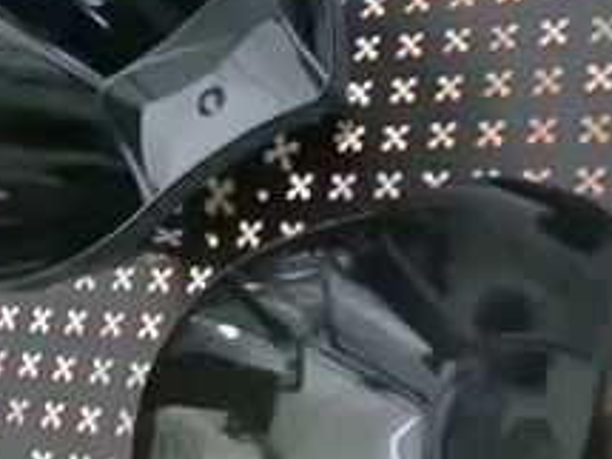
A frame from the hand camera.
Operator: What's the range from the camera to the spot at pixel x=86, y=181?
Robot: 225 mm
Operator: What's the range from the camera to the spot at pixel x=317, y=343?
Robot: 156 mm
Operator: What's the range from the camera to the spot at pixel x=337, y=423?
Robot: 148 mm
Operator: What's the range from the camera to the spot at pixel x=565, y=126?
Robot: 184 mm
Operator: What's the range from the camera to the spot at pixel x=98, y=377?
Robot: 227 mm
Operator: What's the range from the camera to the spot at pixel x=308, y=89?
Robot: 215 mm
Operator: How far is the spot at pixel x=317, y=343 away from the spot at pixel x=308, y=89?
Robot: 77 mm
